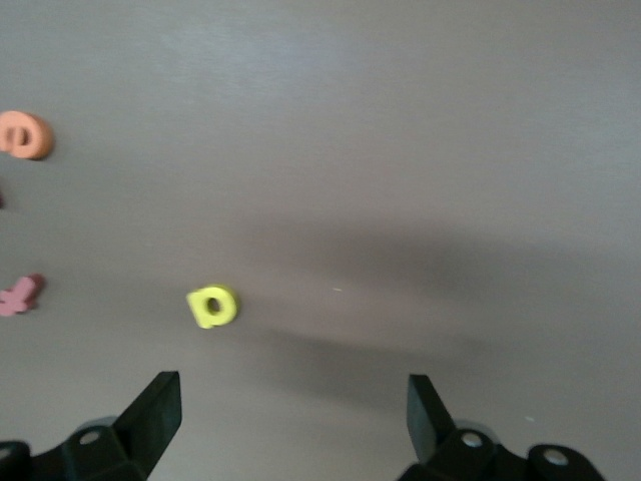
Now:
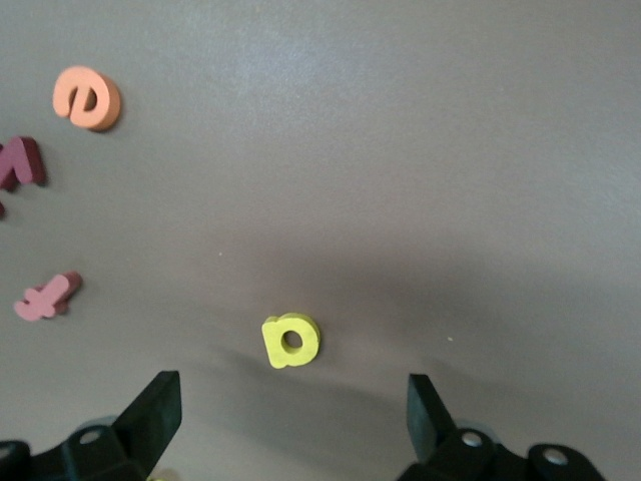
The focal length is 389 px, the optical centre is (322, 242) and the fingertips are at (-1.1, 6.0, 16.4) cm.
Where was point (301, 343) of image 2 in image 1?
[222, 306]
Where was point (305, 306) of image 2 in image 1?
[236, 276]
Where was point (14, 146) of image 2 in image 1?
out of view
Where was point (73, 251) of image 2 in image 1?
[33, 256]
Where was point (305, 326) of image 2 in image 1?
[223, 293]
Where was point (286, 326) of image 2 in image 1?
[207, 294]
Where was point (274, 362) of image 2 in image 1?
[202, 324]
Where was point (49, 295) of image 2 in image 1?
[19, 294]
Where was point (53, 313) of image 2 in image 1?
[24, 308]
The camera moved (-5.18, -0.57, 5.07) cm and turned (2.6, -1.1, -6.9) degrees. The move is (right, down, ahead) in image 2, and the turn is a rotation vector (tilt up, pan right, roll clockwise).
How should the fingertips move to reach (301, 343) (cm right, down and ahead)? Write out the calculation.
Match in image 1: (222, 306)
Lens distortion: small
Without the rotation = (222, 306) rotated by (-2.6, 1.1, 6.9) degrees = (221, 312)
Shift in x = 221 - 301 = -80 px
Pixels from centre = 221 - 322 = -101 px
Depth = (focal length * move right - pixels from centre * move ahead) / shift = (389 * (-5.18) - (-101) * 5.07) / (-80) = (-2015.02 - (-512.07)) / (-80) = -1502.95 / (-80) = 18.8 cm
Right of the camera = (x - centre x) * depth / focal length = (301 - 322) * 18.8 / 389 = -1.0 cm
Down from the camera = (y - centre y) * depth / focal length = (343 - 242) * 18.8 / 389 = 4.9 cm
From the fingertips = (right, down, depth) - fingertips = (-1.0, 4.9, 18.8) - (-1.1, 6.0, 16.4) = (0.1, -1.1, 2.4) cm
Between the fingers? no
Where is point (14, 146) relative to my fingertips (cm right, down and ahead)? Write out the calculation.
Match in image 1: out of view, so can't triangulate
Estimated depth: about 17.5 cm
Right of the camera: about -14.1 cm
Down from the camera: about -4.3 cm
From the fingertips = (right, down, depth) - fingertips = (-14.1, -4.3, 17.5) - (-1.1, 6.0, 16.4) = (-13.0, -10.3, 1.1) cm
Between the fingers? no
